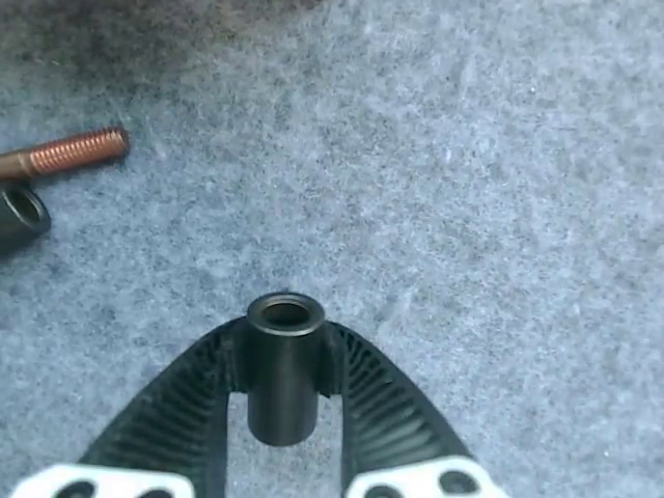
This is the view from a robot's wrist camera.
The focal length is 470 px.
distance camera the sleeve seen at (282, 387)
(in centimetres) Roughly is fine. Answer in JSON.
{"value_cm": 11}
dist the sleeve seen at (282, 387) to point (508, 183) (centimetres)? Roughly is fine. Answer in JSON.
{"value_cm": 9}
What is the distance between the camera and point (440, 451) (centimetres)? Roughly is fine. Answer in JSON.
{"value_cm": 9}
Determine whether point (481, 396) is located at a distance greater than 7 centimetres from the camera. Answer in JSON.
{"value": true}
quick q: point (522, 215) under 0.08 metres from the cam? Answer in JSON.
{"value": false}
